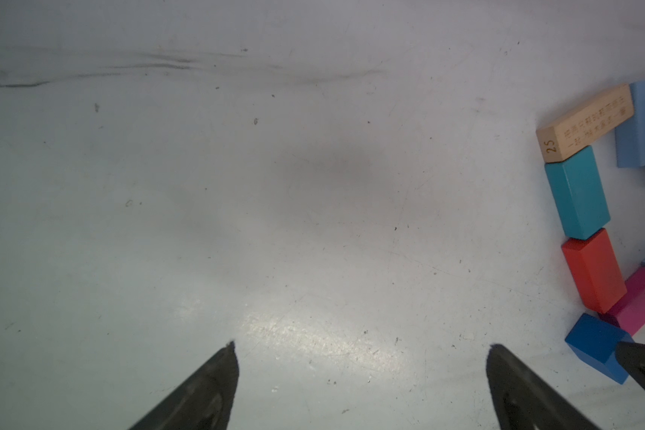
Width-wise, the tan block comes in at 27 millimeters.
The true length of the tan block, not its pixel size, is 77 millimeters.
